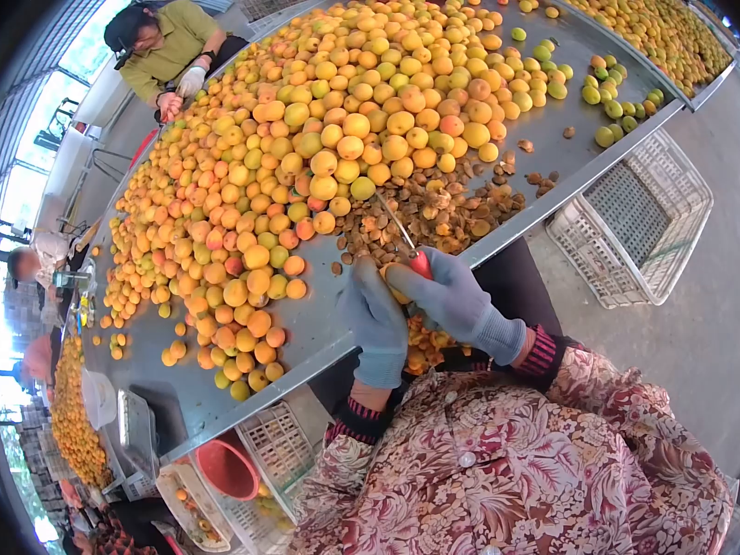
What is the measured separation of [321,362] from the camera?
0.412 m

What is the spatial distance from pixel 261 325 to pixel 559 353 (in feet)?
1.474

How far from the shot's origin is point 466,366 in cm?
37.2

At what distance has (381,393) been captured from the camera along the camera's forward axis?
28.5cm

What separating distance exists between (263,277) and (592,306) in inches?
33.74

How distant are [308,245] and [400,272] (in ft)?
0.979

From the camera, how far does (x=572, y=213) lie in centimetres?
55.5

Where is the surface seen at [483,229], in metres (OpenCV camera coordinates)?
(0.165, -0.072, 0.392)

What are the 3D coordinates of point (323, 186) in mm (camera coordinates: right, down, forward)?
(-77, -151, 451)

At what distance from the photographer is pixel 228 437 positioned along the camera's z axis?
656 mm

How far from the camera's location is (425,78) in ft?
1.416

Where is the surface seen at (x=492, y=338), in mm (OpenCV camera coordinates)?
(107, 53, 229)

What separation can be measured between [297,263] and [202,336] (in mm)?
256

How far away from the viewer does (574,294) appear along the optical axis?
0.674m

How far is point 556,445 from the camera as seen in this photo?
5.58 inches

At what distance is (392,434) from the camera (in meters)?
0.253

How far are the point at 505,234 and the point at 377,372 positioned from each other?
25.1cm

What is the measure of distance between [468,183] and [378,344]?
1.036ft
